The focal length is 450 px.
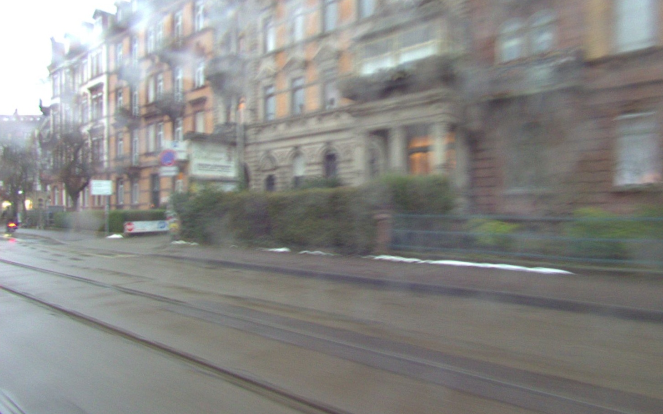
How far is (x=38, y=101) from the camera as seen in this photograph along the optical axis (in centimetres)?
4573

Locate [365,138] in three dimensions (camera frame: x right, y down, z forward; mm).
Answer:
(1350, -2674, 18123)

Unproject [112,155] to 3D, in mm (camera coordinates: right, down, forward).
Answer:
(-18131, -4151, 37096)

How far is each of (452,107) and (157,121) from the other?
23566 millimetres

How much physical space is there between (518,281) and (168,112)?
27504 mm

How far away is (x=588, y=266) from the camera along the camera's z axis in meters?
9.57

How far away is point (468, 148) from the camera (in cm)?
1733

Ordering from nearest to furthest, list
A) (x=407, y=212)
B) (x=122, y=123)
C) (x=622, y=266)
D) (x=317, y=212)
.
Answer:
(x=622, y=266) → (x=407, y=212) → (x=317, y=212) → (x=122, y=123)

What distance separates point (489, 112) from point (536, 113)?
1.63 meters

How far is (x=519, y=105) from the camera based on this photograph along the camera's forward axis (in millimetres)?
15663

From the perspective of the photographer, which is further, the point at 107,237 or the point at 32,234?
the point at 32,234

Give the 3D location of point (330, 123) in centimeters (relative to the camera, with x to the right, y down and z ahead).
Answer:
(-6, -392, 2180)

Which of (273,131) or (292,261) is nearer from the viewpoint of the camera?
(292,261)

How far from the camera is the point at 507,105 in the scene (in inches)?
639

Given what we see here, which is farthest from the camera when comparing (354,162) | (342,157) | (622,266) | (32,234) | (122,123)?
(122,123)

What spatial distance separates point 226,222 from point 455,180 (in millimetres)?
8829

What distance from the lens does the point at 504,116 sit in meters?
16.5

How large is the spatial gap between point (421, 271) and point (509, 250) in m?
3.68

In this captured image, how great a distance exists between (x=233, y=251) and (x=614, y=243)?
11.7m

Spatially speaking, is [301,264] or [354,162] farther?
[354,162]

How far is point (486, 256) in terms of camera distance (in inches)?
462

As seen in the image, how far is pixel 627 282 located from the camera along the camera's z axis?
28.6 feet

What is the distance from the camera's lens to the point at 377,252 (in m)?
12.7
